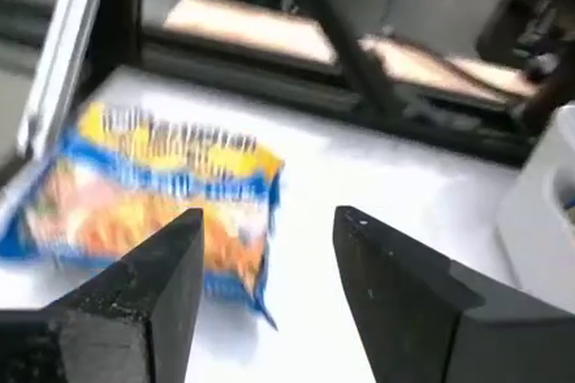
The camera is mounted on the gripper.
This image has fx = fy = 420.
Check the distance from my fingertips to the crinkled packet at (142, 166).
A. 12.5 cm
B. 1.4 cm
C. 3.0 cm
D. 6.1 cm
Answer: A
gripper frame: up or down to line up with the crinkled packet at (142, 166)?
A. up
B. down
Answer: B
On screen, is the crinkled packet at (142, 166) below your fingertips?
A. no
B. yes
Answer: A
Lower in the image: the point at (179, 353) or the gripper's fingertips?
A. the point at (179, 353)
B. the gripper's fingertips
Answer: A
